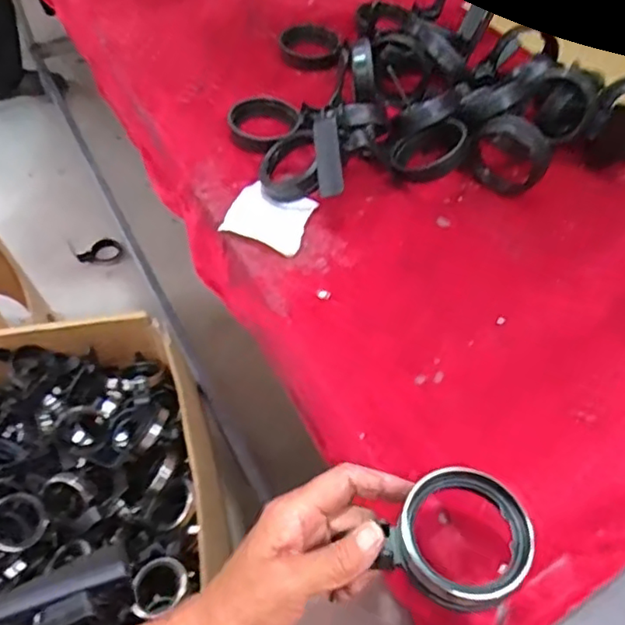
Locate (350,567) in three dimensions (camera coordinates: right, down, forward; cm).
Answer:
(2.0, 13.6, 32.3)

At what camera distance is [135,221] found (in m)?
1.588

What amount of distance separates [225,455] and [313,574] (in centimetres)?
76.0

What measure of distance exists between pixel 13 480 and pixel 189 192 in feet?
1.765

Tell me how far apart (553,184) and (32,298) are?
102.7 cm

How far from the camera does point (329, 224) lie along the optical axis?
0.540 metres

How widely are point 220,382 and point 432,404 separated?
0.911 m

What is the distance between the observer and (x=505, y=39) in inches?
26.09

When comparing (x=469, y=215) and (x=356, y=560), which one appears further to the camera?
(x=469, y=215)

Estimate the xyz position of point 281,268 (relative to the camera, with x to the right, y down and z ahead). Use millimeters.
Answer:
(-26, -37, 507)

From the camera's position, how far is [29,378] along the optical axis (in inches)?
35.68

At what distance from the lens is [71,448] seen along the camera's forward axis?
850mm

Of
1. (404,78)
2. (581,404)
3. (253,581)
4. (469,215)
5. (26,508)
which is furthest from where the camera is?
(26,508)

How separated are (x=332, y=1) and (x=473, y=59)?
0.235 meters

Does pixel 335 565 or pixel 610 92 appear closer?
pixel 335 565

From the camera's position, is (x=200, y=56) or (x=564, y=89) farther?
(x=200, y=56)

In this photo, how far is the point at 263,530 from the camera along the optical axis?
33.7 cm

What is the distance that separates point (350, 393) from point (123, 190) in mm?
1418

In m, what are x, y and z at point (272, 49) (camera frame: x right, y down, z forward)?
(-0.047, -0.309, 0.710)

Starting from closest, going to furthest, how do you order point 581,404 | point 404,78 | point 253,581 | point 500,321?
point 253,581, point 581,404, point 500,321, point 404,78

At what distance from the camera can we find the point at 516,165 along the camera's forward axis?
60.3 centimetres

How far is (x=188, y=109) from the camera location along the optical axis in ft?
2.108

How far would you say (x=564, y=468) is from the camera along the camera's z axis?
0.404 m
